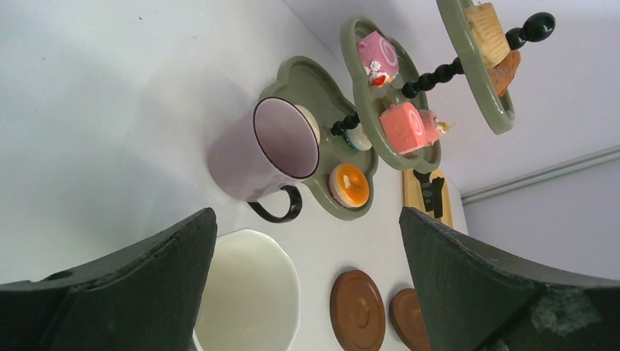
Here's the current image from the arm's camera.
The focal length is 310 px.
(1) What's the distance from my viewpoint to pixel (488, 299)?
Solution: It's roughly 0.077m from the lens.
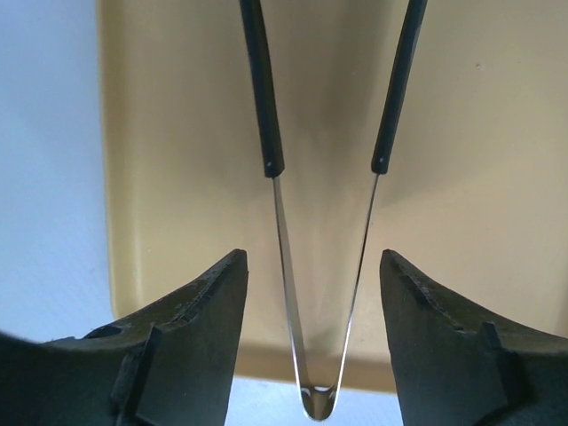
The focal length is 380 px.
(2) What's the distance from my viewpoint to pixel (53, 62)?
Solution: It's roughly 0.176m from the lens.
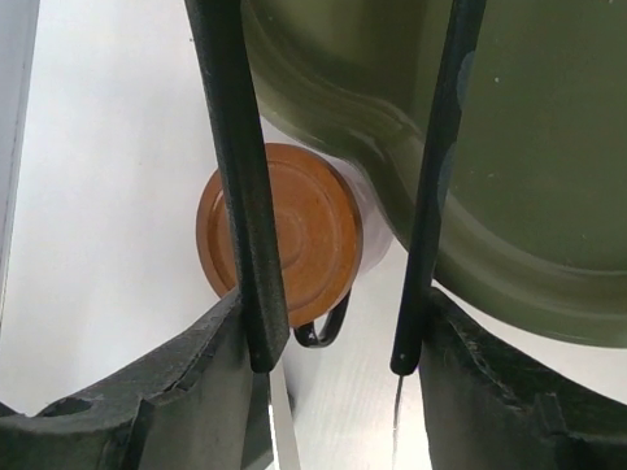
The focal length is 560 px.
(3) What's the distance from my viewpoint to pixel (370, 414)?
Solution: It's roughly 0.421m from the lens.
